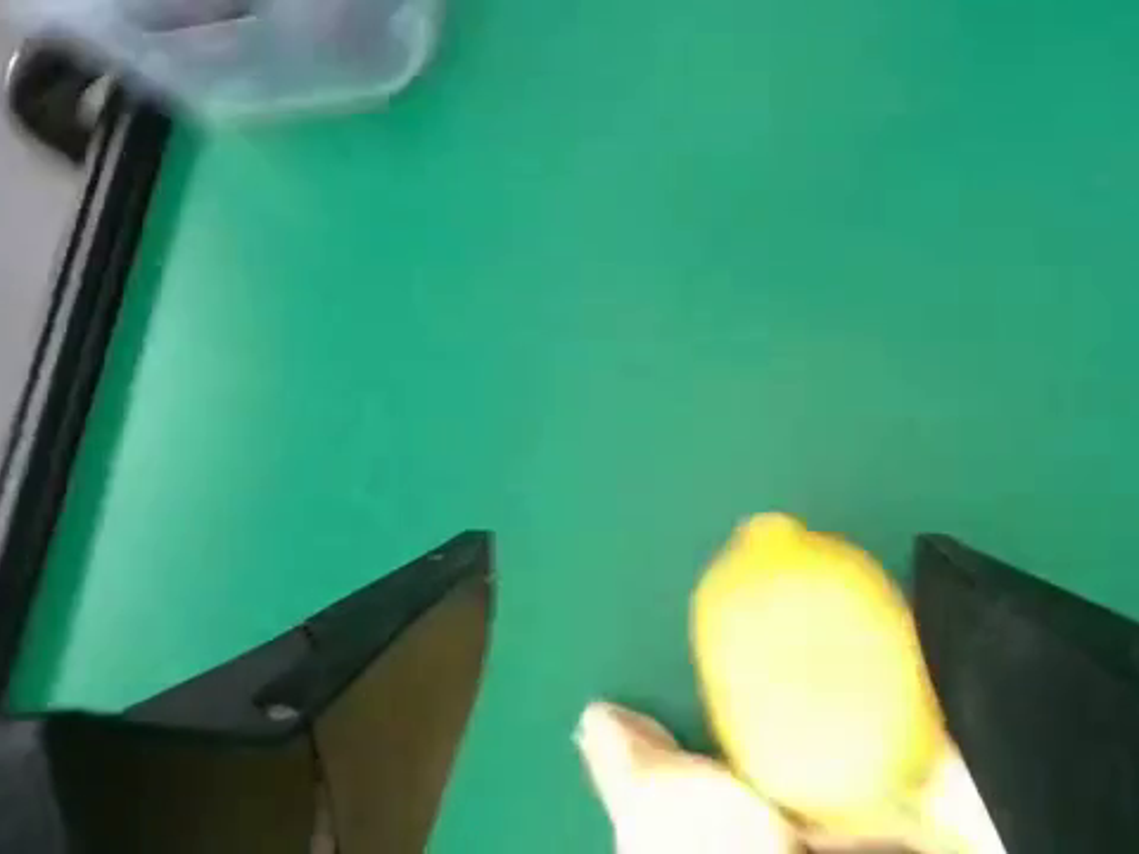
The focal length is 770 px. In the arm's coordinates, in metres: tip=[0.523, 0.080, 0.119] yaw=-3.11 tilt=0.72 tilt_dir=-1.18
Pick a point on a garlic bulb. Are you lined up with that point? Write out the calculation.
Garlic bulb: at (653, 779)
Spot straight below the gripper: (766, 612)
Gap right in the image: about -0.032 m
Gap up in the image: about -0.039 m
Image right, in the arm's axes = (cos(yaw), sin(yaw)) = (cos(-3.11), sin(-3.11)) = (-1.000, -0.032)
Image up, in the arm's axes = (-sin(yaw), cos(yaw)) = (0.032, -1.000)
Move = gap right * image right + gap up * image up = -0.032 * (-1.000, -0.032) + (-0.039) * (0.032, -1.000) = (0.031, 0.040) m
Target = tip + move = (0.523, 0.080) + (0.031, 0.040) = (0.554, 0.120) m
Distance to move = sqrt(0.031^2 + 0.040^2) = 0.051 m
Lined up (within 0.02 m)? 0.051 >= 0.02, so no
